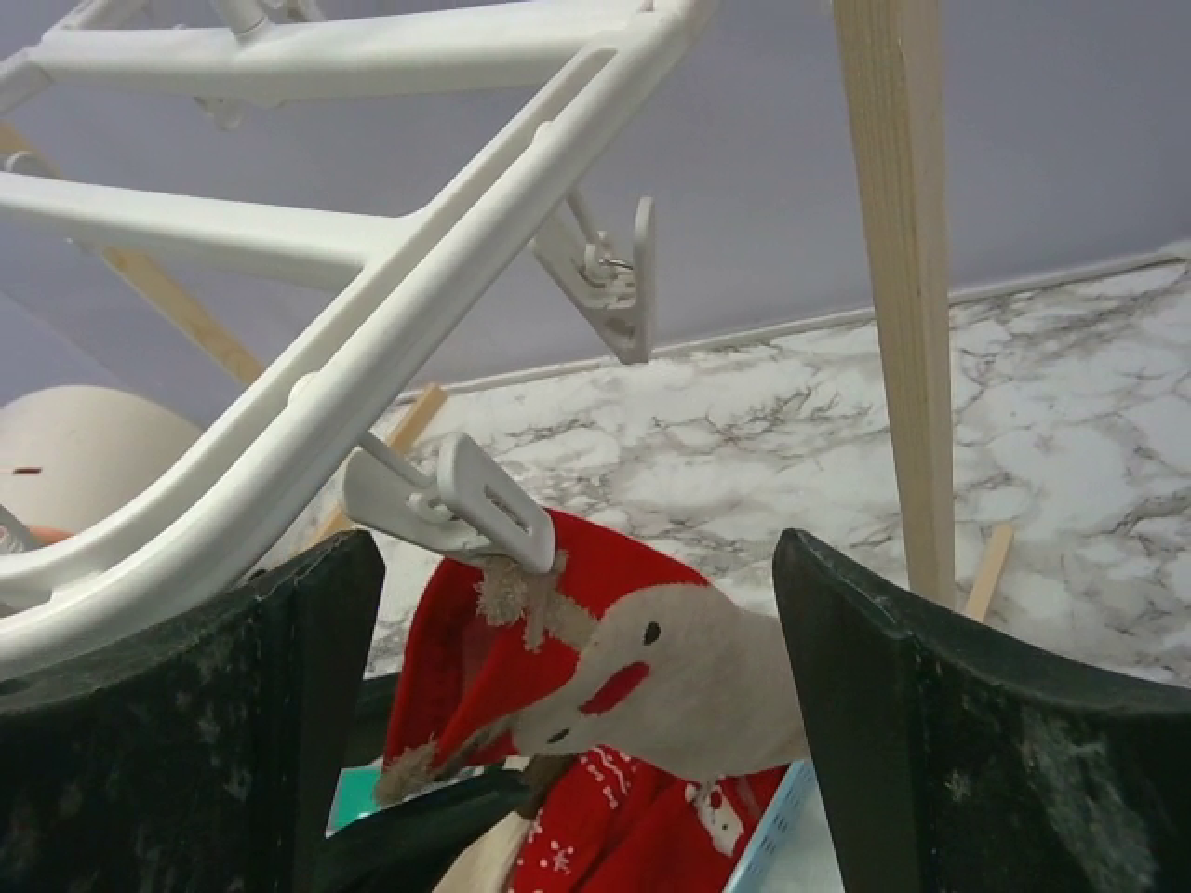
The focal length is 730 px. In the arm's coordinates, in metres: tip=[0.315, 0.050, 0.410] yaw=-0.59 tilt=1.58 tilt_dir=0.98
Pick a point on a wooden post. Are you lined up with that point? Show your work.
Wooden post: at (890, 47)
Spot straight below the gripper: (843, 888)
Gap right in the image ≈ 0.082 m
Gap up in the image ≈ 0.057 m
Image right, in the arm's axes = (cos(yaw), sin(yaw)) = (cos(-0.59), sin(-0.59)) = (0.831, -0.556)
Image up, in the arm's axes = (-sin(yaw), cos(yaw)) = (0.556, 0.831)
Move = gap right · image right + gap up · image up = 0.082 · (0.831, -0.556) + 0.057 · (0.556, 0.831) = (0.100, 0.002) m
Goal = tip + move = (0.315, 0.050) + (0.100, 0.002) = (0.415, 0.052) m
Length of the move = √(0.100² + 0.002²) = 0.100 m
Lined up (within 0.02 m)? 0.100 ≥ 0.02, so no
